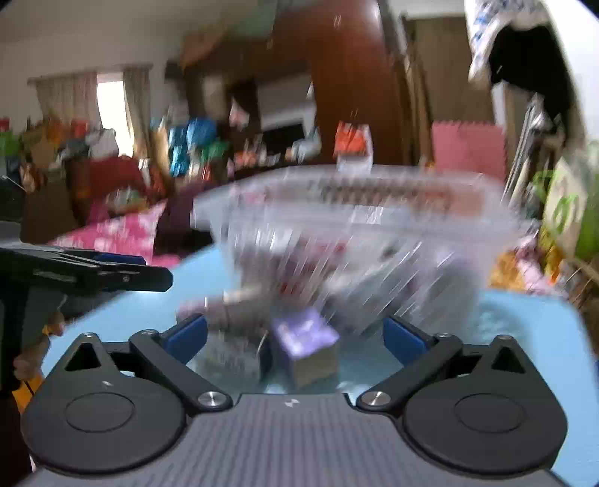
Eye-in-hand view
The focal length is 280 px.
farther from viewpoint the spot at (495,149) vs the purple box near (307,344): the spot at (495,149)
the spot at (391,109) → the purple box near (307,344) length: 2.33 m
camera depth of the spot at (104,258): 0.23 m
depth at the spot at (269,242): 0.22 m
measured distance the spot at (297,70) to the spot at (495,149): 2.10 m
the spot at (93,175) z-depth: 2.30 m
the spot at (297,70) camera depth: 2.47 m
